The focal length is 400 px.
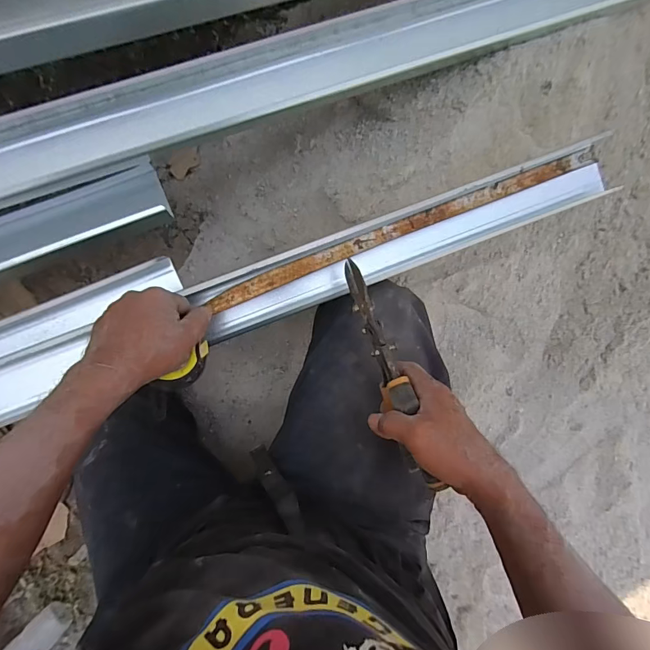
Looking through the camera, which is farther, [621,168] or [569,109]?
[621,168]

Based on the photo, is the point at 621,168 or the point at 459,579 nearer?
the point at 621,168

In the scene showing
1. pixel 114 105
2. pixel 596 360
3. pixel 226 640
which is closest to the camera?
pixel 226 640

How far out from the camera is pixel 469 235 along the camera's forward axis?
0.521m

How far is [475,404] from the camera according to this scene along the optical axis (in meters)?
0.784

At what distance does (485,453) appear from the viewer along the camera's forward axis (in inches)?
13.65

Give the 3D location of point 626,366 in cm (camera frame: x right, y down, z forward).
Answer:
(57.6, 7.9, 77.4)

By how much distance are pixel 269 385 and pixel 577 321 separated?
1.996 ft

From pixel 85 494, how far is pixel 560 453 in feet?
2.741

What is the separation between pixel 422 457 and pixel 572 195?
41.6 cm

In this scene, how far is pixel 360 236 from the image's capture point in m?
0.485

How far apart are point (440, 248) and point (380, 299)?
0.098 meters

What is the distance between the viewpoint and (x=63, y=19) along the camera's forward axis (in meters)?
0.425

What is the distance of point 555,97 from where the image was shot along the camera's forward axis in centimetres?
57.2

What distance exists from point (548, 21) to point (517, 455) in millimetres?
709

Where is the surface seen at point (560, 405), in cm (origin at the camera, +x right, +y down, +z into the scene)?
(46.5, 16.0, 79.8)

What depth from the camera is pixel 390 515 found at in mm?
466

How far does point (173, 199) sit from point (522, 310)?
664 millimetres

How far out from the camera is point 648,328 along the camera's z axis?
75.3 cm

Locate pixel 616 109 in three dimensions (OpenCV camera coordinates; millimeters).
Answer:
(451, -334, 634)

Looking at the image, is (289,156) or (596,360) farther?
(596,360)

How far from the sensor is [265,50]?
0.460m

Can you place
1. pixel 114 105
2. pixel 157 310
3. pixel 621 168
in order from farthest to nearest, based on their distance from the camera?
pixel 621 168
pixel 114 105
pixel 157 310
